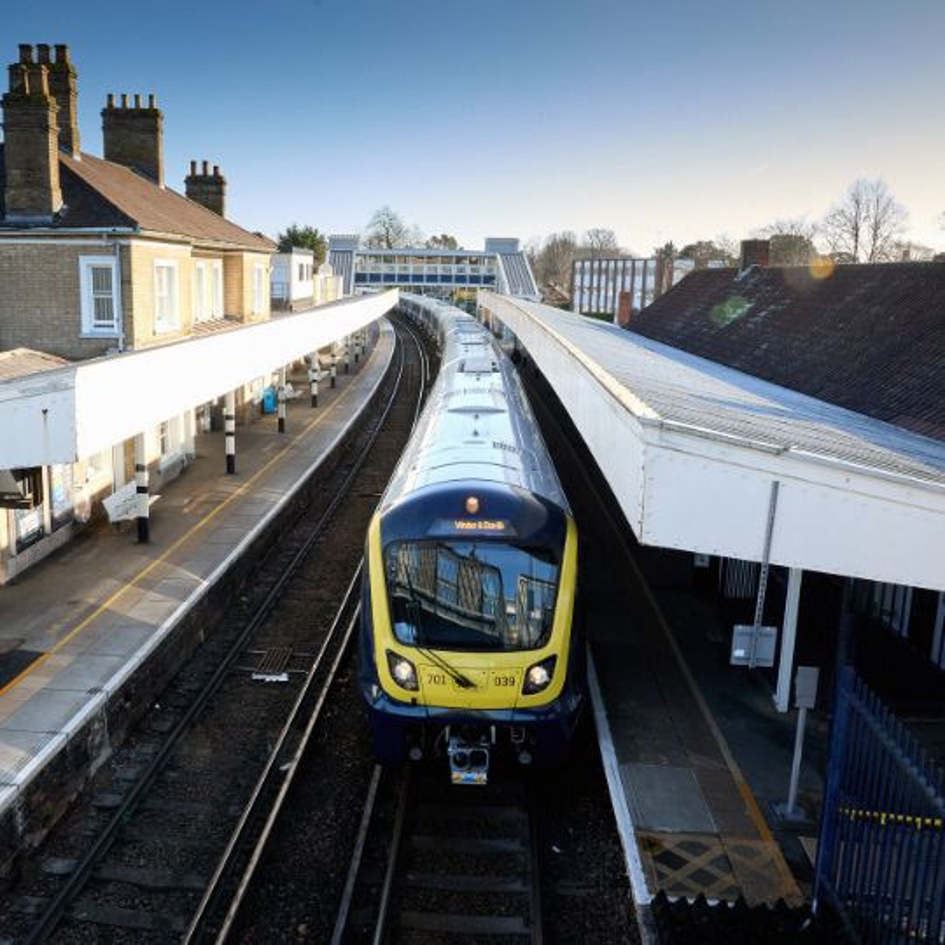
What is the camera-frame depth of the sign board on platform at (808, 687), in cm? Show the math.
Opposite edges: (807, 666), (804, 709)
Physical size across the line of sight ≈ 36.0 cm
Size in the image = √((807 − 804)² + (709 − 666)²) = 43 px
Focal length ≈ 940 px
Distance = focal length × physical size / size in the image = 940 × 36.0 / 43 = 787.0 cm
